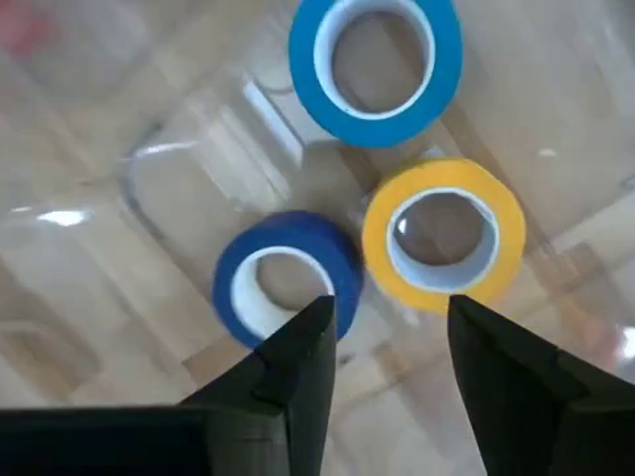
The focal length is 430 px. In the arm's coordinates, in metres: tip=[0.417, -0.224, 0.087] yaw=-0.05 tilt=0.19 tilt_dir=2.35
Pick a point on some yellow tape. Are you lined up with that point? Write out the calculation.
Yellow tape: pixel (418, 283)
Going straight down, the gripper lands at: (407, 234)
Gap right in the picture ≈ 0.006 m
Gap up in the picture ≈ -0.014 m
Picture right, in the arm's axes = (cos(yaw), sin(yaw)) = (cos(-0.05), sin(-0.05)) = (0.999, -0.050)
Picture up, in the arm's axes = (-sin(yaw), cos(yaw)) = (0.050, 0.999)
Move = gap right × picture right + gap up × picture up = 0.006 × (0.999, -0.050) + (-0.014) × (0.050, 0.999) = (0.005, -0.014) m
Goal = tip + move = (0.417, -0.224) + (0.005, -0.014) = (0.422, -0.238) m
Distance to move = √(0.005² + (-0.014)²) = 0.015 m
Lined up (within 0.02 m)? 0.015 < 0.02, so yes
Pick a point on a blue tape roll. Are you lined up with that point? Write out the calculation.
Blue tape roll: pixel (368, 130)
Going straight down, the gripper lands at: (407, 234)
Gap right in the picture ≈ -0.014 m
Gap up in the picture ≈ 0.045 m
Picture right, in the arm's axes = (cos(yaw), sin(yaw)) = (cos(-0.05), sin(-0.05)) = (0.999, -0.050)
Picture up, in the arm's axes = (-sin(yaw), cos(yaw)) = (0.050, 0.999)
Move = gap right × picture right + gap up × picture up = -0.014 × (0.999, -0.050) + 0.045 × (0.050, 0.999) = (-0.012, 0.046) m
Goal = tip + move = (0.417, -0.224) + (-0.012, 0.046) = (0.405, -0.178) m
Distance to move = √((-0.012)² + 0.046²) = 0.048 m
Lined up (within 0.02 m)? 0.048 ≥ 0.02, so no
